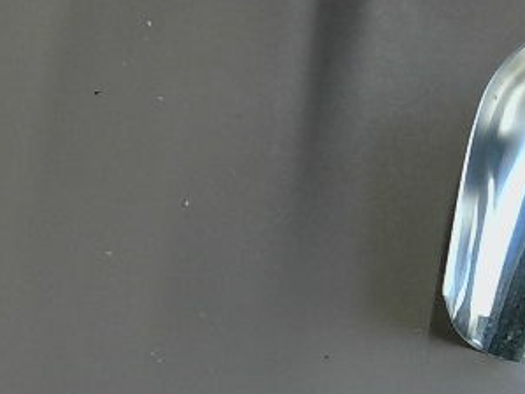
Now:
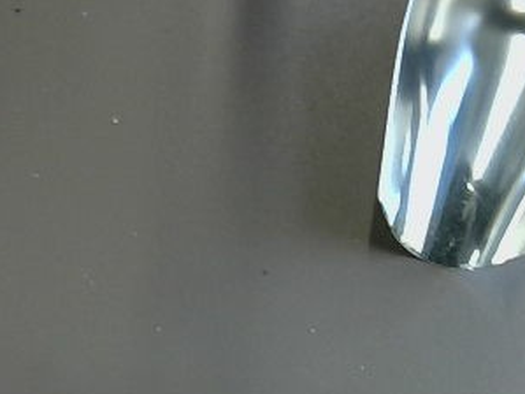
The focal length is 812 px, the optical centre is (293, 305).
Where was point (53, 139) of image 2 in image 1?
[125, 218]
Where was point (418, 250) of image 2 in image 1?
[478, 342]
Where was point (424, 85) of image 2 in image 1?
[491, 179]
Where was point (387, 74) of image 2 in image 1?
[452, 168]
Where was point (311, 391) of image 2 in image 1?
out of view
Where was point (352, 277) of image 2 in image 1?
[411, 364]
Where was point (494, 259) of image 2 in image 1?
out of view
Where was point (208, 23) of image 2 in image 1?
[278, 112]
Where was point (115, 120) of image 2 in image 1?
[185, 202]
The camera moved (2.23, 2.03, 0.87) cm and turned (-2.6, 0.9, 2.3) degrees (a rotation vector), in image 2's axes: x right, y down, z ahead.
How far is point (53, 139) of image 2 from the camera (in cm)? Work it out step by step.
Match in image 1: (125, 218)
Lens distortion: small
With the camera's turn undone = (125, 218) rotated by (2.6, -0.9, -2.3) degrees = (107, 187)
Disparity in x = 107 - 53 = 54 px
Pixels from centre = 107 - 293 = -186 px
Depth = (focal length * move right - pixels from centre * move ahead) / disparity = (812 * 2.23 - (-186) * 0.87) / 54 = (1810.76 - (-161.82)) / 54 = 1972.58 / 54 = 36.5 cm
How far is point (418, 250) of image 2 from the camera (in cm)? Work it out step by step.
Match in image 1: (478, 342)
Lens distortion: small
With the camera's turn undone = (478, 342) rotated by (2.6, -0.9, -2.3) degrees = (465, 298)
Disparity in y = 298 - 250 = 48 px
Pixels from centre = 298 - 305 = -7 px
Depth = (focal length * move down - pixels from centre * move ahead) / disparity = (812 * 2.03 - (-7) * 0.87) / 48 = (1648.36 - (-6.09)) / 48 = 1654.45 / 48 = 34.5 cm
